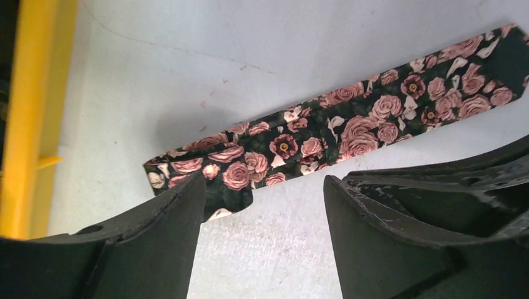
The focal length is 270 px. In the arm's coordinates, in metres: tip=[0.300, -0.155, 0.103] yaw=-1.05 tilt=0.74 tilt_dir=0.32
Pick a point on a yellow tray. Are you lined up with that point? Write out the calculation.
Yellow tray: pixel (47, 15)
Where the gripper would land if lowered vertically: (249, 160)
Error right in the image ~ -0.115 m
Error up in the image ~ 0.093 m
Image right, in the arm's axes = (cos(yaw), sin(yaw)) = (cos(-1.05), sin(-1.05)) = (0.498, -0.867)
Image up, in the arm's axes = (-sin(yaw), cos(yaw)) = (0.867, 0.498)
Move = error right * image right + error up * image up = -0.115 * (0.498, -0.867) + 0.093 * (0.867, 0.498) = (0.023, 0.146) m
Target = tip + move = (0.300, -0.155) + (0.023, 0.146) = (0.323, -0.009) m
Distance to move = sqrt(0.023**2 + 0.146**2) = 0.148 m
Lined up (within 0.02 m)? 0.148 >= 0.02, so no
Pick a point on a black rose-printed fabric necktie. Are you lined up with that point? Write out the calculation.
Black rose-printed fabric necktie: pixel (469, 78)
Where the gripper would land if lowered vertically: (249, 160)
Error right in the image ~ 0.217 m
Error up in the image ~ 0.067 m
Image right, in the arm's axes = (cos(yaw), sin(yaw)) = (cos(-1.05), sin(-1.05)) = (0.498, -0.867)
Image up, in the arm's axes = (-sin(yaw), cos(yaw)) = (0.867, 0.498)
Move = error right * image right + error up * image up = 0.217 * (0.498, -0.867) + 0.067 * (0.867, 0.498) = (0.166, -0.155) m
Target = tip + move = (0.300, -0.155) + (0.166, -0.155) = (0.466, -0.310) m
Distance to move = sqrt(0.166**2 + (-0.155)**2) = 0.227 m
Lined up (within 0.02 m)? 0.227 >= 0.02, so no
